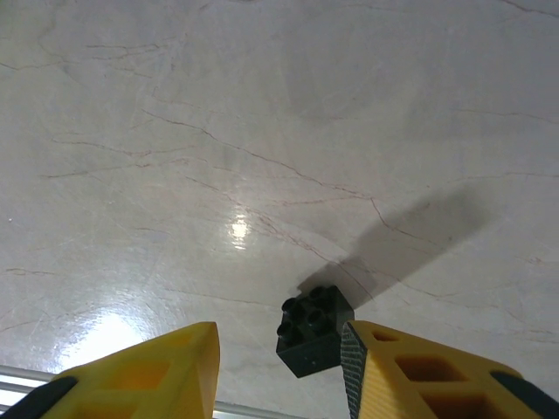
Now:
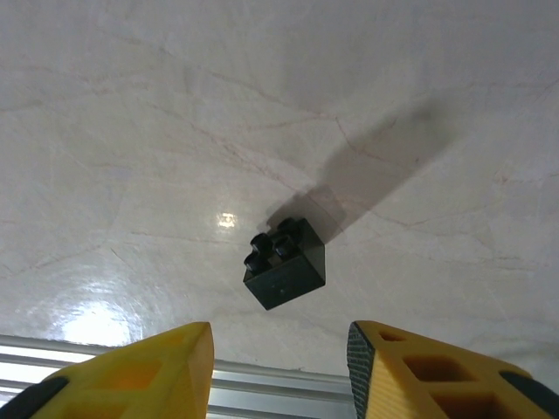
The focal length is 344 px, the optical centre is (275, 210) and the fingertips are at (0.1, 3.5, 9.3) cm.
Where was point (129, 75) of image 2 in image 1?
[171, 151]
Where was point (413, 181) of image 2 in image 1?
[445, 257]
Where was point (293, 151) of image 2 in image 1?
[327, 225]
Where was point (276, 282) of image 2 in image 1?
[308, 355]
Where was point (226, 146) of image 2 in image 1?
[261, 218]
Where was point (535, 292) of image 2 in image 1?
out of view
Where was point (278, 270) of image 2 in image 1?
[311, 345]
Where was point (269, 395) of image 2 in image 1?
out of view
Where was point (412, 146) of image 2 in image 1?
[446, 226]
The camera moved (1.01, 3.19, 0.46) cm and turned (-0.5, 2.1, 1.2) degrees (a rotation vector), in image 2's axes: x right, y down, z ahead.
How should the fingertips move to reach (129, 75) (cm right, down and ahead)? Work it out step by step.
Match in image 1: (171, 151)
Lens distortion: small
Corrected for the turn = (171, 151) rotated by (0.5, -2.1, -1.2) degrees = (156, 150)
Shift in y = 150 - 75 = 75 px
Pixels from centre = 150 - 210 = -60 px
Depth = (focal length * move down - pixels from centre * move ahead) / shift = (344 * 3.19 - (-60) * 0.46) / 75 = (1097.36 - (-27.6)) / 75 = 1124.96 / 75 = 15.0 cm
Right of the camera = (x - centre x) * depth / focal length = (129 - 275) * 15.0 / 344 = -6.4 cm
Down from the camera = (y - centre y) * depth / focal length = (75 - 210) * 15.0 / 344 = -5.9 cm
From the fingertips = (right, down, depth) - fingertips = (-6.4, -5.9, 15.0) - (0.1, 3.5, 9.3) = (-6.5, -9.4, 5.7) cm
Would closing now pinch that exact spot? no
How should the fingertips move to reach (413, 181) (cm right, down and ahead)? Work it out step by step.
Match in image 1: (445, 257)
Lens distortion: small
Corrected for the turn = (445, 257) rotated by (0.5, -2.1, -1.2) degrees = (430, 250)
Shift in y = 250 - 181 = 69 px
Pixels from centre = 250 - 210 = 40 px
Depth = (focal length * move down - pixels from centre * move ahead) / shift = (344 * 3.19 - 40 * 0.46) / 69 = (1097.36 - 18.4) / 69 = 1078.96 / 69 = 15.6 cm
Right of the camera = (x - centre x) * depth / focal length = (413 - 275) * 15.6 / 344 = 6.3 cm
Down from the camera = (y - centre y) * depth / focal length = (181 - 210) * 15.6 / 344 = -1.3 cm
From the fingertips = (right, down, depth) - fingertips = (6.3, -1.3, 15.6) - (0.1, 3.5, 9.3) = (6.2, -4.8, 6.3) cm
Would closing now pinch that exact spot? no
